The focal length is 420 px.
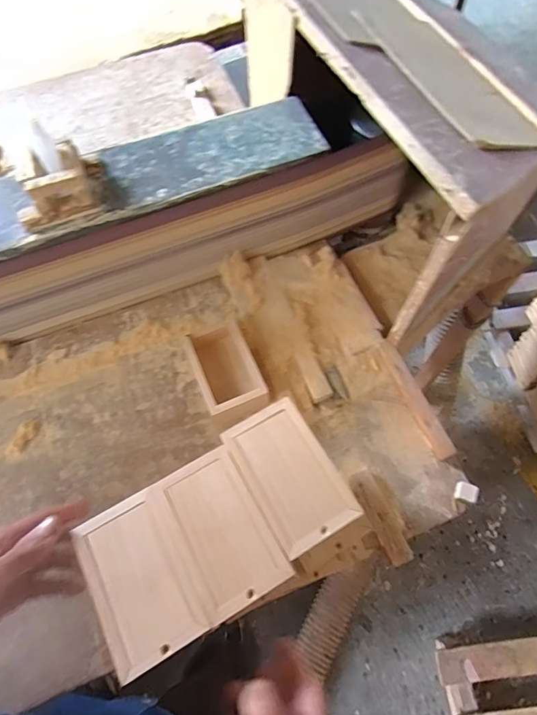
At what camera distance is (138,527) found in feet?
1.22

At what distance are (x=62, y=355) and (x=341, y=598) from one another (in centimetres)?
94.4

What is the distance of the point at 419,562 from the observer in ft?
3.88

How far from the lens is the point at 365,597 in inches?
45.67

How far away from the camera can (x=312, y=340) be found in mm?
586

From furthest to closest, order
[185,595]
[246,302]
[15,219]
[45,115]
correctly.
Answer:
1. [45,115]
2. [246,302]
3. [15,219]
4. [185,595]

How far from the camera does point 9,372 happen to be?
0.60 meters

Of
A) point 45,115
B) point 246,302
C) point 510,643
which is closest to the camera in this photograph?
point 246,302

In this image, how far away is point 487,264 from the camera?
660mm

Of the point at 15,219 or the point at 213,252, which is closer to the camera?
the point at 15,219

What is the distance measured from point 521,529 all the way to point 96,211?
4.284 ft

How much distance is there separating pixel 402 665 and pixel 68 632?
3.196 ft

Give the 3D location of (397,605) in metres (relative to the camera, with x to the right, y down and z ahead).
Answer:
(0.351, 0.676, 1.149)

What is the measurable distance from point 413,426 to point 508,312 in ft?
3.43

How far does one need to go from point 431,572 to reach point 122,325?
1076mm

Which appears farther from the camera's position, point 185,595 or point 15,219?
point 15,219

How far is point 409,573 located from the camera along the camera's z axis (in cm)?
117.4

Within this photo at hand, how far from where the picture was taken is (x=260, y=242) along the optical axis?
0.63 metres

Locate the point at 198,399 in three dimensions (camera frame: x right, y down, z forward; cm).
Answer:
(-9.5, 5.7, 57.9)

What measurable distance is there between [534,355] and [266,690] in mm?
1155

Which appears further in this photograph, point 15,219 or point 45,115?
point 45,115

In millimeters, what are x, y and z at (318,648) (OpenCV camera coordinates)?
(125, 728, 1056)

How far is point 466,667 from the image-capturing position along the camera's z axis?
980 mm
